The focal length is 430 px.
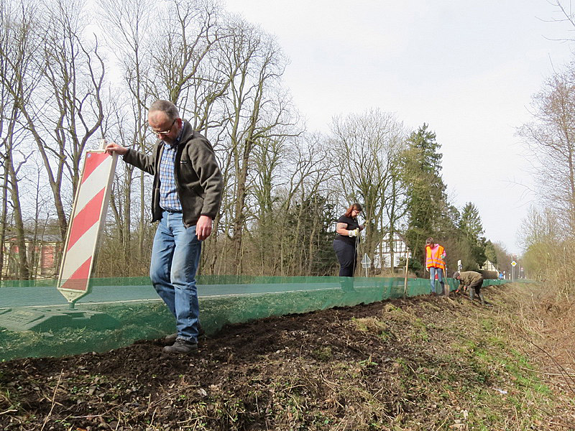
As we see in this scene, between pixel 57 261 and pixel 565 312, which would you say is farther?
pixel 57 261

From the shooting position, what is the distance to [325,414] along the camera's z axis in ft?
8.37

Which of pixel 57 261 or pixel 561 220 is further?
pixel 561 220

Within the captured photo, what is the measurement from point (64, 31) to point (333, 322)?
13.7m

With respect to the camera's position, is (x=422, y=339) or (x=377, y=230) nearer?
(x=422, y=339)

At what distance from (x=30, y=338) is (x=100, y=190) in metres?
1.24

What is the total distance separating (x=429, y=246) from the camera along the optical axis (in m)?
13.3

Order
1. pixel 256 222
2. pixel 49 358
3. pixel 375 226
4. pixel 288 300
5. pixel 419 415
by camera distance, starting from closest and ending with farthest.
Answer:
pixel 49 358 → pixel 419 415 → pixel 288 300 → pixel 256 222 → pixel 375 226

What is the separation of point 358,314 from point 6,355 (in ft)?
14.4

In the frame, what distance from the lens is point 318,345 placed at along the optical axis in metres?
3.67

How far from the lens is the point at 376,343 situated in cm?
437

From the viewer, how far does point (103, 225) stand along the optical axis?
3.17 m

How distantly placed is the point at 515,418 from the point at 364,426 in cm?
139

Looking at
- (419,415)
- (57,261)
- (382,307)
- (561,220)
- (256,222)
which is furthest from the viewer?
(256,222)

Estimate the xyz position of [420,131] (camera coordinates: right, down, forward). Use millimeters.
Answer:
(13413, -8424, 43344)

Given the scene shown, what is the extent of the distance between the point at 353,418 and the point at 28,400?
1.71 m

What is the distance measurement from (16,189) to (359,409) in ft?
39.8

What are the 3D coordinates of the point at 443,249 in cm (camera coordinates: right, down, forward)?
(484, 106, 1341)

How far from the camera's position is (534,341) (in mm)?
6223

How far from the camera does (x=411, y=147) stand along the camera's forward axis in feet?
93.6

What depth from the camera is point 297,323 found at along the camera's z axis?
4488mm

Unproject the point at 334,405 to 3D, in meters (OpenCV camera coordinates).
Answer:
(0.29, 1.18, 2.67)

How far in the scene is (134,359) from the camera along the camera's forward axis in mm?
2584
